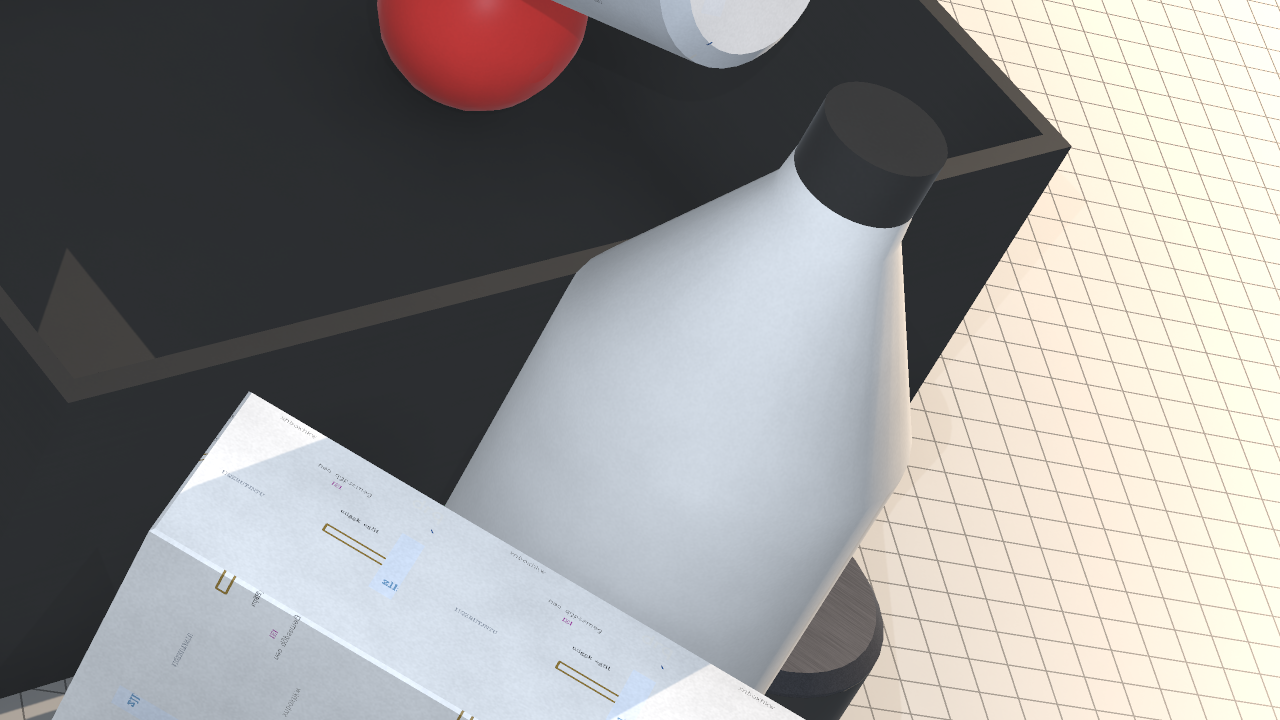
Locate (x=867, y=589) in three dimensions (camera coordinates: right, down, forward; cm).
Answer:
(5.9, 6.0, 136.8)

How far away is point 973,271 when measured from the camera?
61.41 inches

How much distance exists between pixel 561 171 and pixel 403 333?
27.6 cm

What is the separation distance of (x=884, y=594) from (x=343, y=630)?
43.1 centimetres

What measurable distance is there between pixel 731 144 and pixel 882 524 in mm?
134

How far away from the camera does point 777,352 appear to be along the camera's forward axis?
1163 millimetres

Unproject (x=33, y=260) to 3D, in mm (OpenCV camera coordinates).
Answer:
(-172, -28, 1493)

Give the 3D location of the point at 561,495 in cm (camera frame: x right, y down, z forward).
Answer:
(-1.8, 3.1, 118.7)

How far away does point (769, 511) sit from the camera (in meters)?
1.172

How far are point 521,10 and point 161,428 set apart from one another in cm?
31.0

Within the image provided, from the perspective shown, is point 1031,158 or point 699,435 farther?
point 1031,158

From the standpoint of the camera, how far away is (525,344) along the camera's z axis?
1408 millimetres

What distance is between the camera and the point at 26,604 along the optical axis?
4.390 ft

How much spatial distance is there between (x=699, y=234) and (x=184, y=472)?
0.216m

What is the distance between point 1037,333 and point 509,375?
307mm

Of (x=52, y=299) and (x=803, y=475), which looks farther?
(x=52, y=299)

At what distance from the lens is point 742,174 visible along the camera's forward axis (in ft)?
5.331

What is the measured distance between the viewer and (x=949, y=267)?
1.547m

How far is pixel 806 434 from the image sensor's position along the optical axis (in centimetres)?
116.9

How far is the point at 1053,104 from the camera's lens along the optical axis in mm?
1775

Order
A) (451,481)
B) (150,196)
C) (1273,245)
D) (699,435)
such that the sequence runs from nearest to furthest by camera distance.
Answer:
1. (699,435)
2. (451,481)
3. (150,196)
4. (1273,245)

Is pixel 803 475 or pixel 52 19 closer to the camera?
pixel 803 475

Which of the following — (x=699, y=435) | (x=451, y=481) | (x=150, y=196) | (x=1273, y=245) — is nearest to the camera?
(x=699, y=435)
